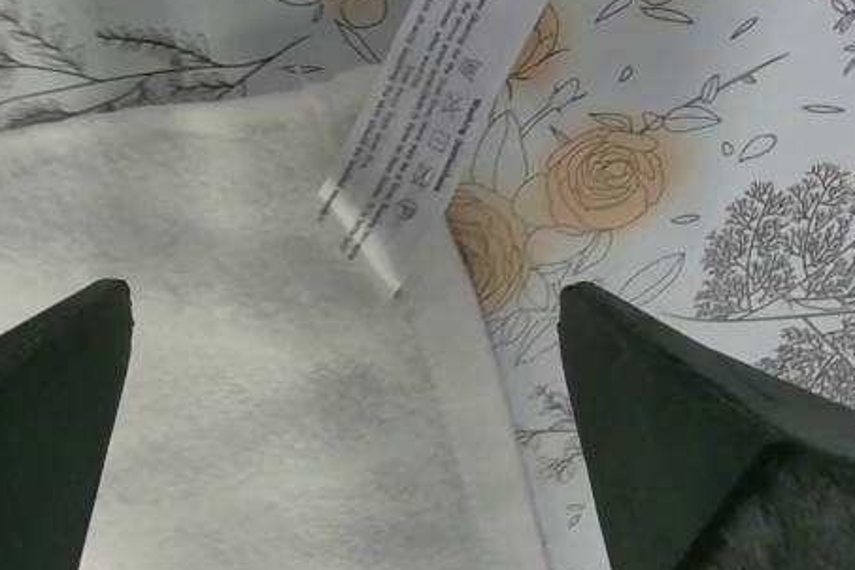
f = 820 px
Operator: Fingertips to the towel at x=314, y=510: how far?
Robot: 11.9 centimetres
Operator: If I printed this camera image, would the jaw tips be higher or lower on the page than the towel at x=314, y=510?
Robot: higher
